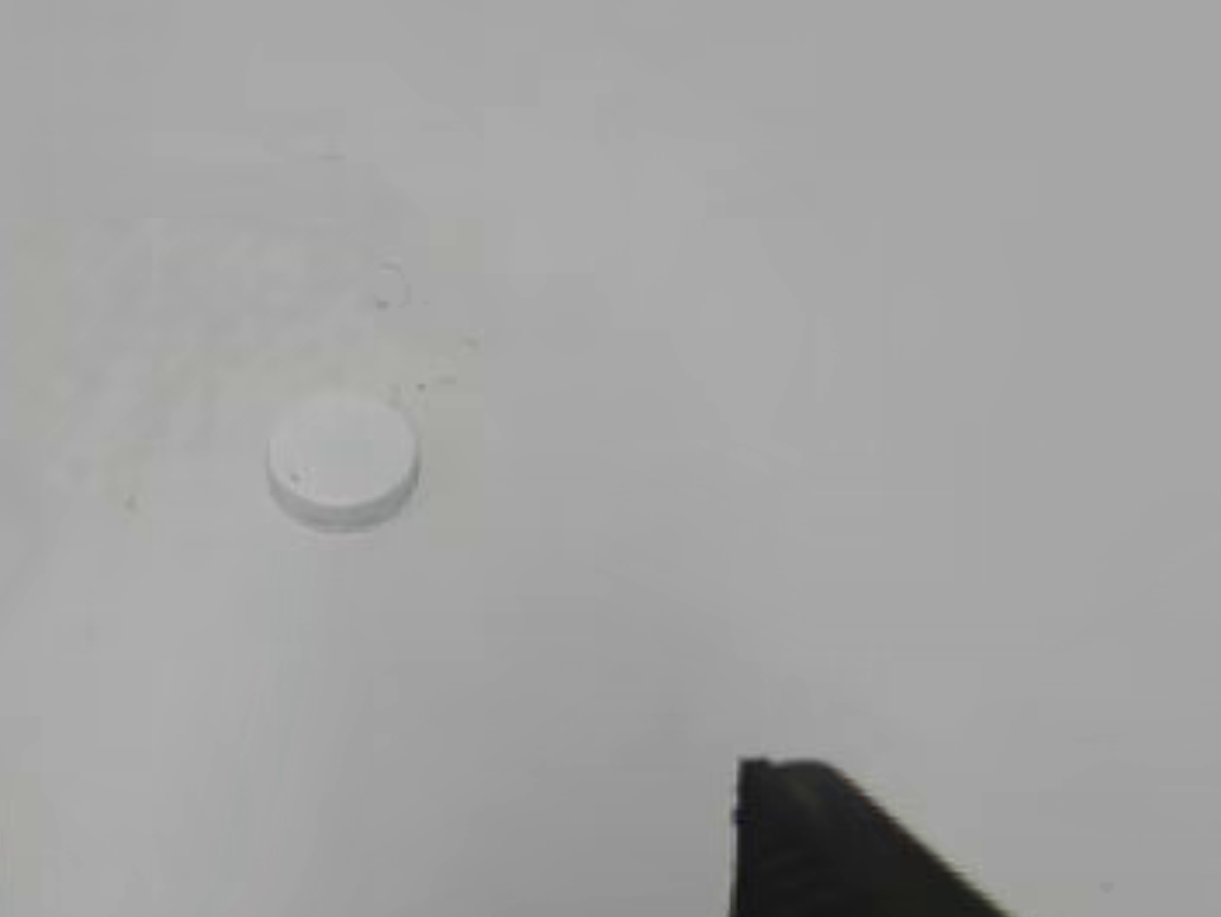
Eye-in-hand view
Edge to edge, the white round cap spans 1.5 in.
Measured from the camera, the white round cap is 17.5 in away.
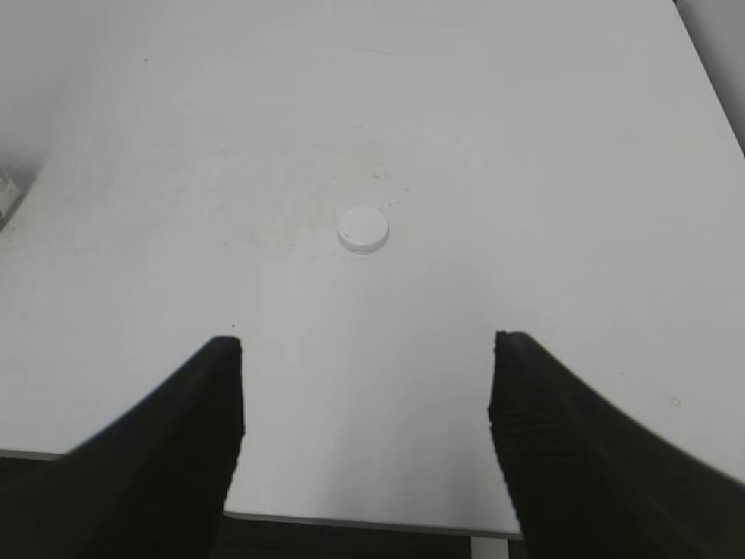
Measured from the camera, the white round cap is 17.2 in away.
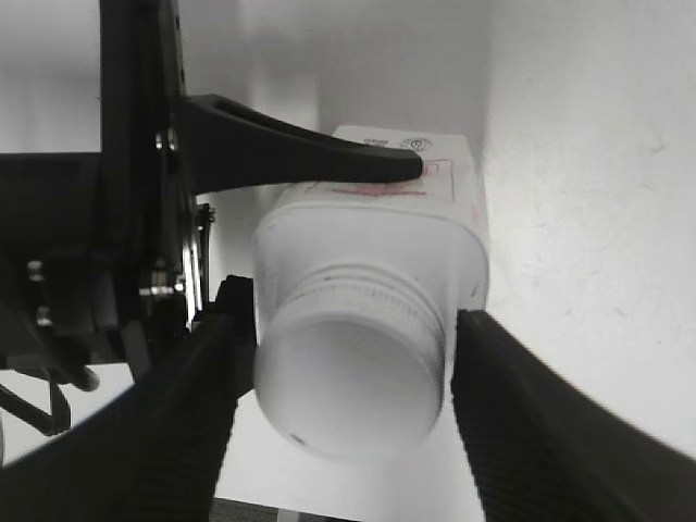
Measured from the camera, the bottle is 4.6 in away.
